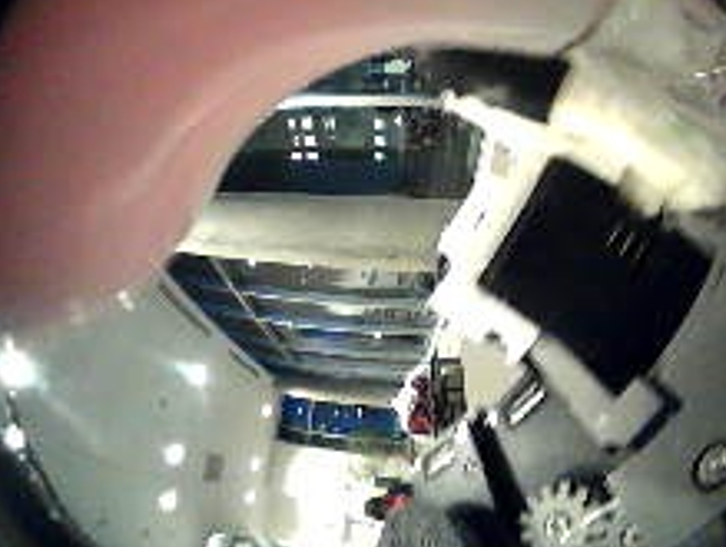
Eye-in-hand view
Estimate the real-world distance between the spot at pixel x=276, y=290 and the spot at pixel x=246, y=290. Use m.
0.48 meters

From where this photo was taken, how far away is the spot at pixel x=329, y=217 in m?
1.84 meters

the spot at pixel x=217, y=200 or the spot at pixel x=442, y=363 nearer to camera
the spot at pixel x=442, y=363

